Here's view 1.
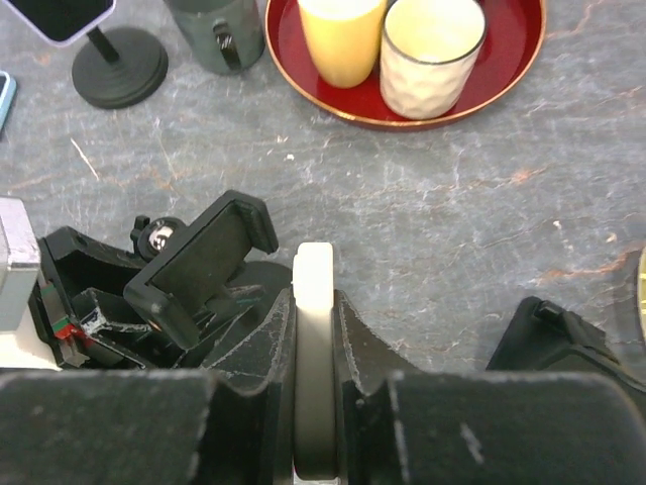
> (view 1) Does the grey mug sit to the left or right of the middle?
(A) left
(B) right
(A)
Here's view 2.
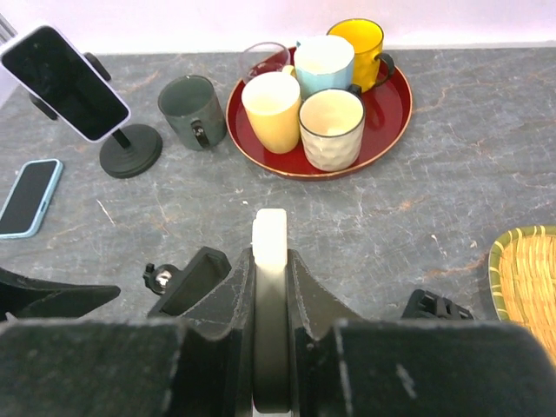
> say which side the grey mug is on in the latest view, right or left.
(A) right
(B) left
(B)
